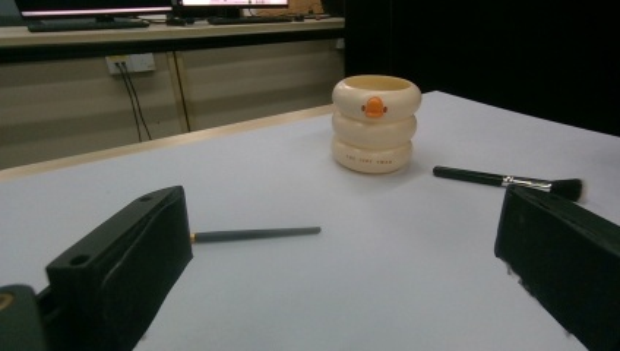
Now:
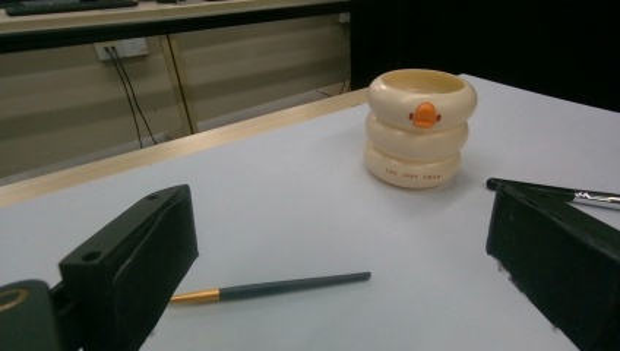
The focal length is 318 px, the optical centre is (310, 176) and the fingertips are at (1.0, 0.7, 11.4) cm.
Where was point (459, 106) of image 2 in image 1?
[405, 101]
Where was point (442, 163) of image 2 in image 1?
[394, 151]
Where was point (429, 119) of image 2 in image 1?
[377, 110]
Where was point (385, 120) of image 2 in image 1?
[347, 114]
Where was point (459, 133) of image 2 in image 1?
[409, 125]
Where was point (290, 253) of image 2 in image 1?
[258, 214]
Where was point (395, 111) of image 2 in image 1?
[352, 105]
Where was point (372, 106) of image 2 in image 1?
[336, 103]
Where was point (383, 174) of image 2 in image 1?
[345, 161]
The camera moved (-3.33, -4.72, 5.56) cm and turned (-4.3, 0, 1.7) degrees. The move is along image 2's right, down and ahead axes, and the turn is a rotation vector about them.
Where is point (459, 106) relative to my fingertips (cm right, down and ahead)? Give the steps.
In image 1: (405, 101)
Lens distortion: small
Without the rotation = (405, 101) rotated by (4.3, 0, -1.7) degrees = (404, 72)
Shift in x = 404 - 459 = -55 px
Pixels from centre = 404 - 310 = 94 px
Depth = (focal length * move right - pixels from centre * move ahead) / shift = (318 * (-3.33) - 94 * 5.56) / (-55) = (-1058.94 - 522.64) / (-55) = -1581.58 / (-55) = 28.8 cm
Right of the camera: about 13.6 cm
Down from the camera: about -6.4 cm
From the fingertips = (right, down, depth) - fingertips = (13.6, -6.4, 28.8) - (1.0, 0.7, 11.4) = (12.6, -7.1, 17.4) cm
Between the fingers? no
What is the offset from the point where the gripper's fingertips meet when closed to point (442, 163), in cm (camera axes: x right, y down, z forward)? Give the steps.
In image 1: (394, 151)
Lens distortion: small
Without the rotation = (394, 151) rotated by (4.3, 0, -1.7) degrees = (394, 124)
Shift in x = 394 - 442 = -48 px
Pixels from centre = 394 - 310 = 84 px
Depth = (focal length * move right - pixels from centre * move ahead) / shift = (318 * (-3.33) - 84 * 5.56) / (-48) = (-1058.94 - 467.04) / (-48) = -1525.98 / (-48) = 31.8 cm
Right of the camera = (x - centre x) * depth / focal length = (442 - 310) * 31.8 / 318 = 13.2 cm
Down from the camera = (y - centre y) * depth / focal length = (163 - 176) * 31.8 / 318 = -1.3 cm
From the fingertips = (right, down, depth) - fingertips = (13.2, -1.3, 31.8) - (1.0, 0.7, 11.4) = (12.2, -2.0, 20.4) cm
Between the fingers? no
